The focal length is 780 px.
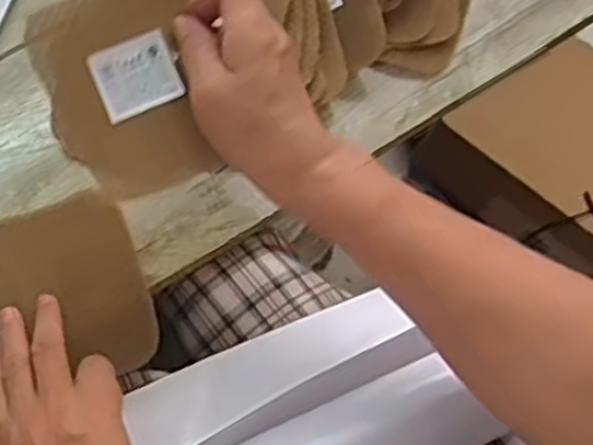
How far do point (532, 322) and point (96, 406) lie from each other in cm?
21.7

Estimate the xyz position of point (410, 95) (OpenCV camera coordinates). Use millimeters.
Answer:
(79, -93, 595)

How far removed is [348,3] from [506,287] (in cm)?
26.0

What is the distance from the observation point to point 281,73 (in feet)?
1.32

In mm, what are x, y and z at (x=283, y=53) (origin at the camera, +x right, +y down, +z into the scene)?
(-7, -88, 407)

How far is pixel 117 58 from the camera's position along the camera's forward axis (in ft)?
1.43

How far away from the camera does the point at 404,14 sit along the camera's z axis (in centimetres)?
59.6

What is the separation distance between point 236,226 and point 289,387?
0.383 feet

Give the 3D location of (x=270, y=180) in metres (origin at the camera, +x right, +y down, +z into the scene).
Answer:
(-0.015, -0.022, 0.412)

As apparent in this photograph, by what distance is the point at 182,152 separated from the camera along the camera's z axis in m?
0.45

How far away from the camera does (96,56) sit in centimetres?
43.2

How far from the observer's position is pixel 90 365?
439 millimetres

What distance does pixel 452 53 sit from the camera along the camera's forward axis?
0.61m

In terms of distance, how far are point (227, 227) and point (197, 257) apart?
0.094 feet

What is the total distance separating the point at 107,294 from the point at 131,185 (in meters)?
0.08

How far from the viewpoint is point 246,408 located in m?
0.46

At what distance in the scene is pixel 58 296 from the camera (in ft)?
1.60
